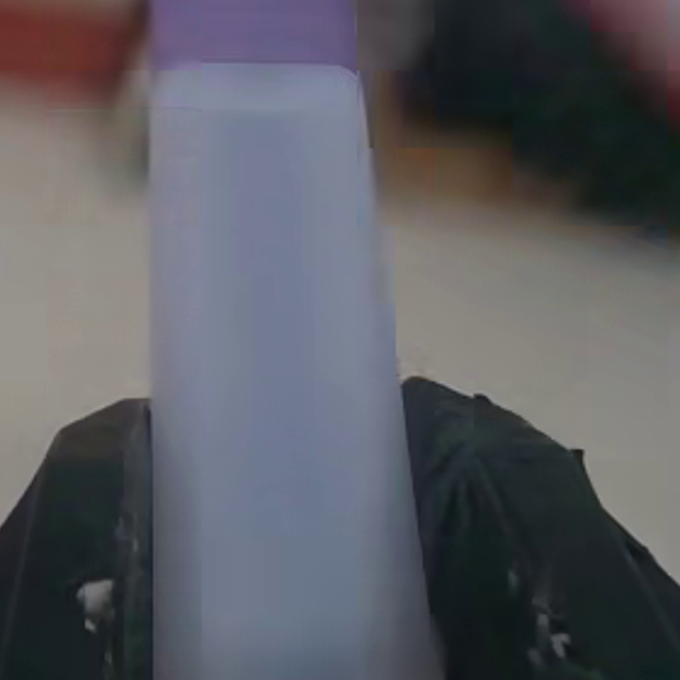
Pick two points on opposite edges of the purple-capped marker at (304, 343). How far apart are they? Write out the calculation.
Physical size ≈ 2.4 cm
Edge pixels: (150, 345), (393, 343)
Apparent size = sqrt((393 - 150)^2 + (345 - 343)^2) = 243 px
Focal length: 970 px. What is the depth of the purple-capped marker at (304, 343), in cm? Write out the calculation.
Distance = focal length * physical size / apparent size = 970 * 2.4 / 243 = 9.6 cm
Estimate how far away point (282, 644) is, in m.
0.079
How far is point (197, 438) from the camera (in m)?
0.087
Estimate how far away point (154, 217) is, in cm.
10.2
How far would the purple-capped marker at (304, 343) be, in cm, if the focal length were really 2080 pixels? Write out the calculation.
Distance = focal length * physical size / apparent size = 2080 * 2.4 / 243 = 20.5 cm
